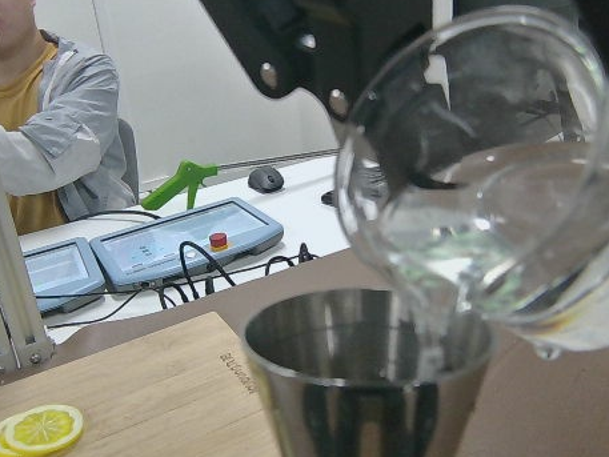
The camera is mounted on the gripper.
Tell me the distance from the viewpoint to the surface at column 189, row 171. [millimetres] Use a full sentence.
Seen from the camera, the surface at column 189, row 171 lies at a depth of 1212 millimetres.

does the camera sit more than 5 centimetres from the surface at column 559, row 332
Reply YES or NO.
YES

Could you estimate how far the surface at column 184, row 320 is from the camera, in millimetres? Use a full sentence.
The surface at column 184, row 320 lies at roughly 670 millimetres from the camera.

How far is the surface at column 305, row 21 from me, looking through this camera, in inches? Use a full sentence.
The z-distance from the camera to the surface at column 305, row 21 is 5.3 inches.

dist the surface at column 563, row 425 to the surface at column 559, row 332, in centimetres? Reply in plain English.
Straight-line distance, the surface at column 563, row 425 to the surface at column 559, row 332: 40.1 centimetres.

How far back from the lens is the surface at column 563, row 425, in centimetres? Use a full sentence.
In camera coordinates, the surface at column 563, row 425 has a depth of 47.3 centimetres.

